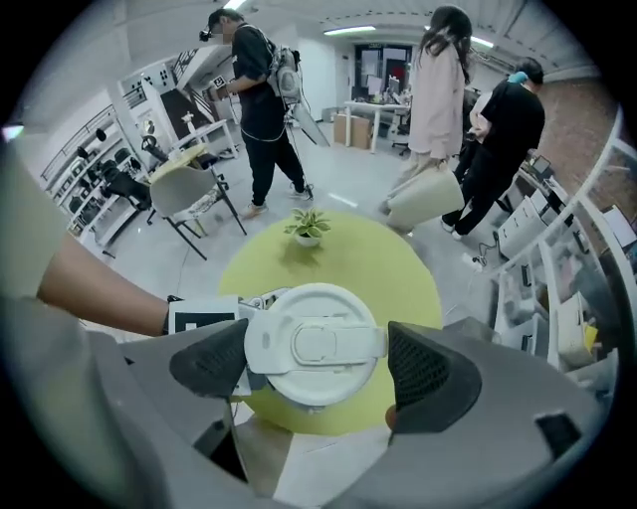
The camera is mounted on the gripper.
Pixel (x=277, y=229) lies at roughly 15.6 inches from the camera.
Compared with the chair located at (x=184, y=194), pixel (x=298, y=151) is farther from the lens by 62.3 inches.
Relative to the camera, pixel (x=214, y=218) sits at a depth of 57.8 inches.
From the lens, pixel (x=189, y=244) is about 40.0 inches away.
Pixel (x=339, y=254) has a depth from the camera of 13.7 inches.
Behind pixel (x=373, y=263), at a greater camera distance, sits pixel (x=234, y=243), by 36.7 inches.
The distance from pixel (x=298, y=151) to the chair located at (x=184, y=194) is 83.8 inches.
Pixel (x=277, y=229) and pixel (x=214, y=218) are 60.3 inches apart.
